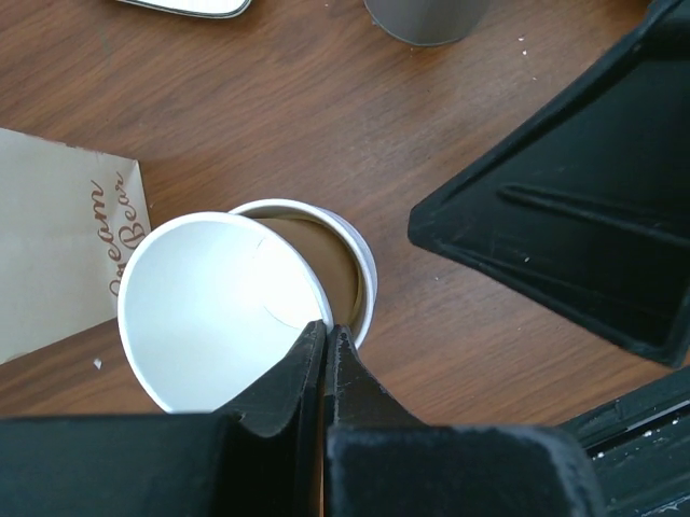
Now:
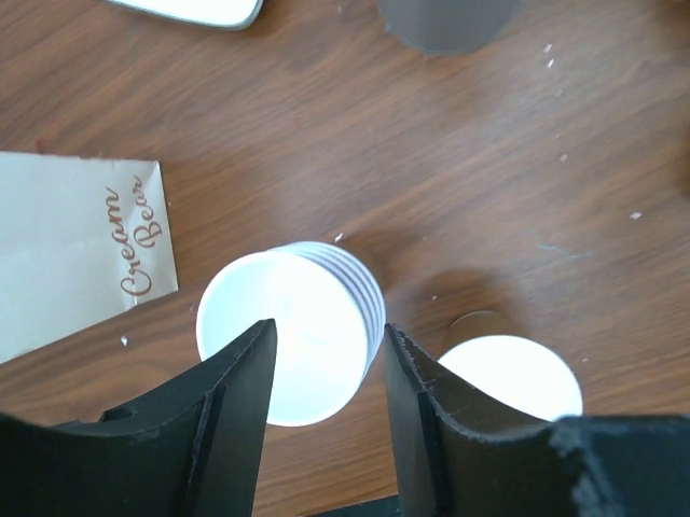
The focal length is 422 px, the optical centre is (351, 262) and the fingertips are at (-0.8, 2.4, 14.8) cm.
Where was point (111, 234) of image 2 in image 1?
[97, 232]
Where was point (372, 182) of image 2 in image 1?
[370, 169]
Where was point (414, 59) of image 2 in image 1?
[401, 51]
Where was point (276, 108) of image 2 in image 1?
[266, 100]
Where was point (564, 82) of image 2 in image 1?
[538, 69]
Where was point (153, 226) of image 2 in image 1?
[137, 227]
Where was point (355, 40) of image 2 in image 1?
[343, 33]
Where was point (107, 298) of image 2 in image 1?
[97, 301]
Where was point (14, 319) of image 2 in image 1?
[9, 315]
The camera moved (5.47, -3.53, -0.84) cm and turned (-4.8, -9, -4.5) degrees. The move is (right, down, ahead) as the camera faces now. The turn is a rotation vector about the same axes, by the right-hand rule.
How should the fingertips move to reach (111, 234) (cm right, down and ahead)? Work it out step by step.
In image 1: (97, 232)
Lens distortion: small
Corrected for the turn = (97, 232) rotated by (4.8, 9, 4.5) degrees = (182, 184)
Parallax in x = 182 - 111 = 71 px
Pixels from centre = 182 - 351 = -169 px
Depth = (focal length · move right - pixels from centre · move ahead) / parallax = (422 · 5.47 - (-169) · (-0.84)) / 71 = (2308.34 - 141.96) / 71 = 2166.38 / 71 = 30.5 cm
Right of the camera ≈ -17.5 cm
Down from the camera ≈ -2.0 cm
From the fingertips = (right, down, depth) - fingertips = (-17.5, -2.0, 30.5) - (-0.8, 2.4, 14.8) = (-16.7, -4.4, 15.7) cm
If I closed now, would that point be between the fingertips? no
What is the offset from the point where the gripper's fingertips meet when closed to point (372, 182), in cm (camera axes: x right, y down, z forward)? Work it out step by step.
In image 1: (370, 169)
Lens distortion: small
Corrected for the turn = (370, 169) rotated by (4.8, 9, 4.5) degrees = (448, 133)
Parallax in x = 448 - 372 = 76 px
Pixels from centre = 448 - 351 = 97 px
Depth = (focal length · move right - pixels from centre · move ahead) / parallax = (422 · 5.47 - 97 · (-0.84)) / 76 = (2308.34 - (-81.48)) / 76 = 2389.82 / 76 = 31.4 cm
Right of the camera = (x - centre x) · depth / focal length = (372 - 351) · 31.4 / 422 = 1.6 cm
Down from the camera = (y - centre y) · depth / focal length = (182 - 262) · 31.4 / 422 = -6.0 cm
From the fingertips = (right, down, depth) - fingertips = (1.6, -6.0, 31.4) - (-0.8, 2.4, 14.8) = (2.4, -8.4, 16.6) cm
If I closed now, would that point be between the fingertips? no
